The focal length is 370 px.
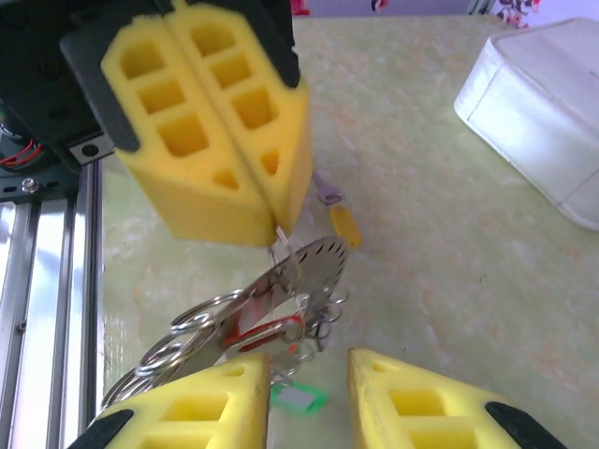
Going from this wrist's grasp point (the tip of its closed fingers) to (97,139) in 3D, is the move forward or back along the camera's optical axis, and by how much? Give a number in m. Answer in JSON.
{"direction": "forward", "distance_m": 0.045}

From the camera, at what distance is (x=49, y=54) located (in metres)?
0.105

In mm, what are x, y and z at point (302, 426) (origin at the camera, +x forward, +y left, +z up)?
(257, 0, -143)

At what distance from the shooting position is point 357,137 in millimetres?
442

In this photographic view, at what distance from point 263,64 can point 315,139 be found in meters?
0.344

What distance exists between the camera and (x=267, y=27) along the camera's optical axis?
0.324ft

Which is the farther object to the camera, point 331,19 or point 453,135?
point 331,19

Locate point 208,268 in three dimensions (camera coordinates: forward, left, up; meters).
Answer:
(0.318, 0.082, -0.038)

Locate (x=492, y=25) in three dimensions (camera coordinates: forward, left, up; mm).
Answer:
(676, -358, 374)

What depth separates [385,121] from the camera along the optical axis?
46.8cm

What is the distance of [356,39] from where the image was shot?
581 millimetres

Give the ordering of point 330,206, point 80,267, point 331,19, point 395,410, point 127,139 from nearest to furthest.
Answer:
1. point 395,410
2. point 127,139
3. point 80,267
4. point 330,206
5. point 331,19

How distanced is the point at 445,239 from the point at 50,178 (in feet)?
1.281

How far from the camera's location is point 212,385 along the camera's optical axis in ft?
0.237

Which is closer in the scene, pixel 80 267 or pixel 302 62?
pixel 80 267

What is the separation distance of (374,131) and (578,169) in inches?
8.71

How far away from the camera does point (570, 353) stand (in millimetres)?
314

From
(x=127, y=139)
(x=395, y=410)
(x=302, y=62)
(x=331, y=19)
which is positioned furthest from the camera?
(x=331, y=19)

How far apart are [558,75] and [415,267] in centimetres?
28.5

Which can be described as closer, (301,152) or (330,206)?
(301,152)

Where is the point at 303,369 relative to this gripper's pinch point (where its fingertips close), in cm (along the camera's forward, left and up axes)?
(18.7, 0.1, -7.4)

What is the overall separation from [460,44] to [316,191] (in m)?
0.438

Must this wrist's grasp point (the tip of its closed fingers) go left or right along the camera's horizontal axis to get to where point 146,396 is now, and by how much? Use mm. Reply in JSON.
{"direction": "left", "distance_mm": 32}

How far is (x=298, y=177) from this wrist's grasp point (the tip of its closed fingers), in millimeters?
49

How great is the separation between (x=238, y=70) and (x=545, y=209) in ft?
1.417

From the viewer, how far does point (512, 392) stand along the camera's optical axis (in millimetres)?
288

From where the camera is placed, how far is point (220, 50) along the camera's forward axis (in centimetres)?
10.1
